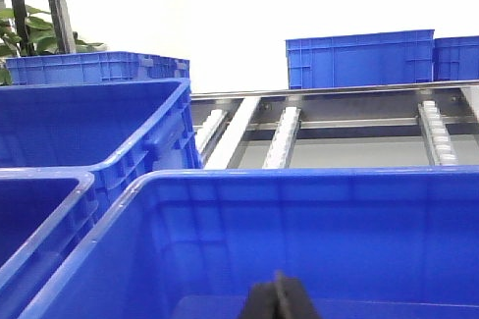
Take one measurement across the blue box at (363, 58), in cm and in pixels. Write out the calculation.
Physical size ≈ 41.8 cm
Edges: (289, 63), (432, 55)
Apparent size = √((432 − 289)² + (63 − 55)²) = 143 px
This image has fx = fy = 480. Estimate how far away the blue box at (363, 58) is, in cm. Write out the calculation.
Depth = focal length × physical size ÷ apparent size = 480 × 41.8 ÷ 143 = 140.3 cm
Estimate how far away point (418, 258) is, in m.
0.485
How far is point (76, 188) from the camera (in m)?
0.479
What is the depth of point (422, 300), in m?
0.510
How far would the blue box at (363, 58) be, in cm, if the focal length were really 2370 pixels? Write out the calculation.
Depth = focal length × physical size ÷ apparent size = 2370 × 41.8 ÷ 143 = 692.8 cm
